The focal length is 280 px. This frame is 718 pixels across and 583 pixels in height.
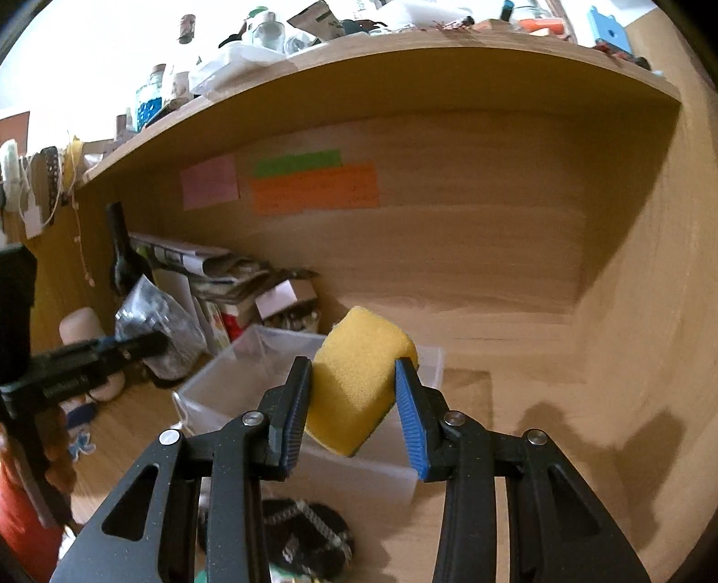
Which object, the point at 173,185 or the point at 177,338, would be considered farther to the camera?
the point at 173,185

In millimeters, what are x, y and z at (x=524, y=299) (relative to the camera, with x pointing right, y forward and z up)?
(253, 378, -11)

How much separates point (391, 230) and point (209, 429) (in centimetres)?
34.7

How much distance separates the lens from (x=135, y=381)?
14.28 inches

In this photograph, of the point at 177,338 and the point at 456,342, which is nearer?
the point at 177,338

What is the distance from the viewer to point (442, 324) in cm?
43.2

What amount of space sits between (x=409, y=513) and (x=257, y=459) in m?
0.21

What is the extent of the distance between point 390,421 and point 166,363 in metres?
0.24

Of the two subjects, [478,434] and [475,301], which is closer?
[478,434]

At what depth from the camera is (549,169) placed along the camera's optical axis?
0.29 meters

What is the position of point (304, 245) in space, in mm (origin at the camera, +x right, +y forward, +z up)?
(-87, 441, 74)

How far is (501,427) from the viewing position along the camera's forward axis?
261mm

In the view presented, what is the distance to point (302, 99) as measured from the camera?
21.5cm

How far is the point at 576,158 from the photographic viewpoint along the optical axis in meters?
0.27

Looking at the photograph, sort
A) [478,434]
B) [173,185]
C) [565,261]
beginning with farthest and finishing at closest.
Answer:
[173,185], [565,261], [478,434]

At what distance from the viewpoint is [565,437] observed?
8.72 inches

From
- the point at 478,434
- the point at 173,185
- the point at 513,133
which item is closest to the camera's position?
the point at 478,434

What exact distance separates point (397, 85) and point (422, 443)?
260 millimetres

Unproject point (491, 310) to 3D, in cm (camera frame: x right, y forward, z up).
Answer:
(20.5, 40.1, -2.9)

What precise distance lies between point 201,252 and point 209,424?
0.24 m

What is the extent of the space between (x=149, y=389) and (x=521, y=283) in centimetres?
61.0

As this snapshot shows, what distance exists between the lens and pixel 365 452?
10.16 inches

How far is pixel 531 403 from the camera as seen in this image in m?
0.28
